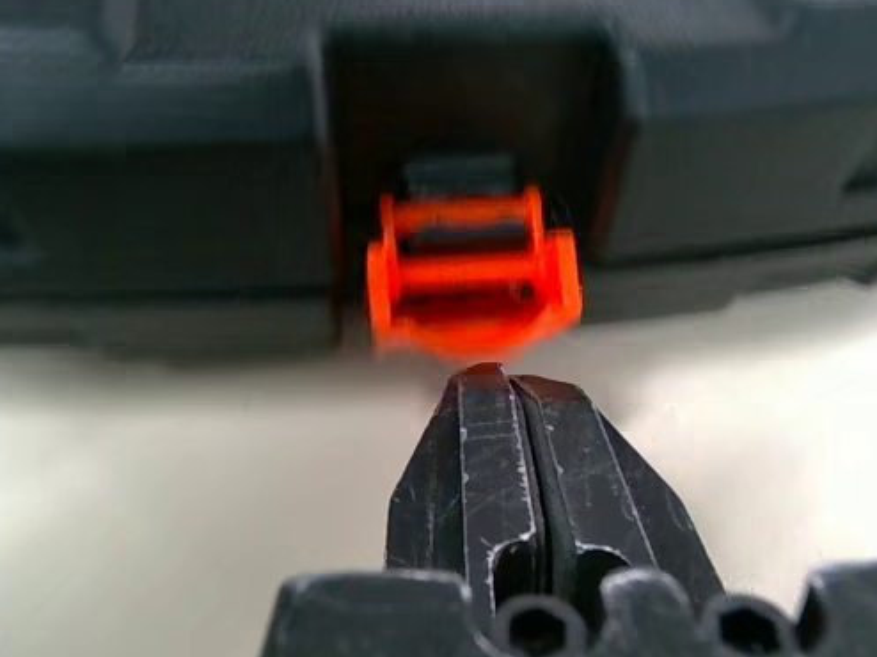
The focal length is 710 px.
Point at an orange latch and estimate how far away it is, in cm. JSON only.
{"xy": [469, 276], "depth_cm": 9.5}
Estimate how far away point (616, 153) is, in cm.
8.9
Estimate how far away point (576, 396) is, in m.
0.086
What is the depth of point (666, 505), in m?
0.068
